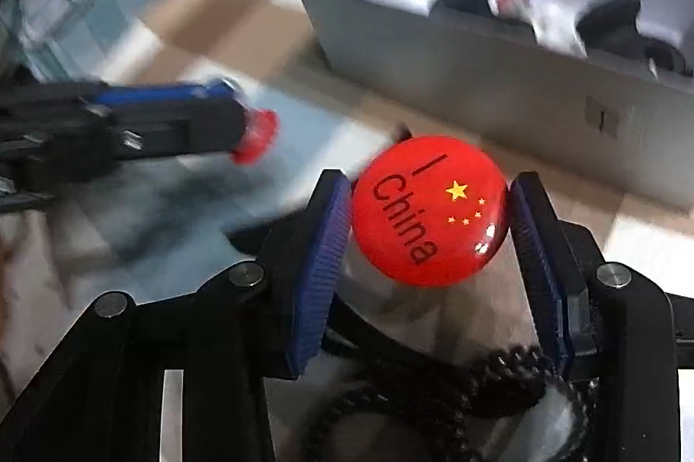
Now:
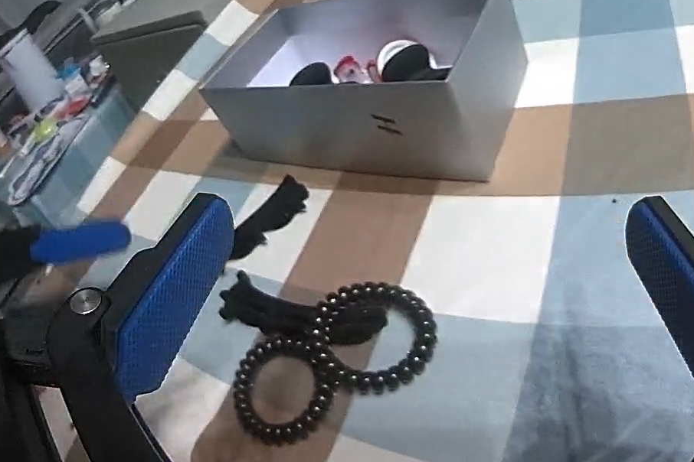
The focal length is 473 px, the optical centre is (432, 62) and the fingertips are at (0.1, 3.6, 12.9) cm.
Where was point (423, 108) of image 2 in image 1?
[681, 111]
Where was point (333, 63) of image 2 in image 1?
out of view
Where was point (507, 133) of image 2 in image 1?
out of view
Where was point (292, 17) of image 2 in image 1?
out of view
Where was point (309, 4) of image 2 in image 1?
out of view
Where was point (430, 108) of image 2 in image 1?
[690, 114]
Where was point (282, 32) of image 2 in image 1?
out of view
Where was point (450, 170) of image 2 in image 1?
[647, 186]
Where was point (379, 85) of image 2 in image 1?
[603, 58]
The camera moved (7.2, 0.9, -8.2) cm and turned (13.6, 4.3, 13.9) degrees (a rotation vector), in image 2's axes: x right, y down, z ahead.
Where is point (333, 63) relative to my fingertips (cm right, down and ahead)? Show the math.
In image 1: out of view, so can't triangulate
Depth by eye ~ 34.7 cm
Right of the camera ~ -7.4 cm
Down from the camera ~ 0.0 cm
Offset = (right, down, depth) - fingertips = (-7.4, 0.0, 34.7) - (0.1, 3.6, 12.9) = (-7.5, -3.6, 21.8) cm
Between the fingers? no
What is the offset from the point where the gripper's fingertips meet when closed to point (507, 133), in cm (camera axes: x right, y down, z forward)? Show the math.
In image 1: out of view, so can't triangulate
Depth by eye ~ 24.7 cm
Right of the camera = (x - centre x) * depth / focal length = (507 - 432) * 24.7 / 473 = 3.9 cm
Down from the camera = (y - centre y) * depth / focal length = (133 - 62) * 24.7 / 473 = 3.7 cm
Offset = (right, down, depth) - fingertips = (3.9, 3.7, 24.7) - (0.1, 3.6, 12.9) = (3.8, 0.1, 11.8) cm
Between the fingers? no
